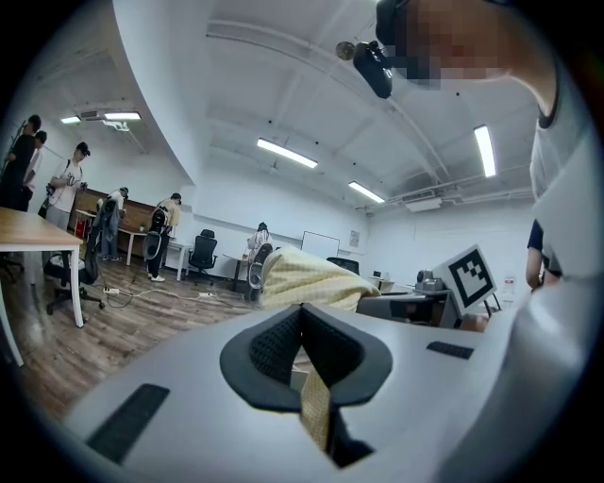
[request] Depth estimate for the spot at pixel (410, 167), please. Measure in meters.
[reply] approximately 2.49 meters
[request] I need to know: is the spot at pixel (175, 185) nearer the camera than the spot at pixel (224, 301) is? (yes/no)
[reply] no
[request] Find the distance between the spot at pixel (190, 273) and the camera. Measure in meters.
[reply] approximately 2.77 meters
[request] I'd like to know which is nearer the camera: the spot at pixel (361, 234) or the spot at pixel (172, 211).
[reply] the spot at pixel (172, 211)
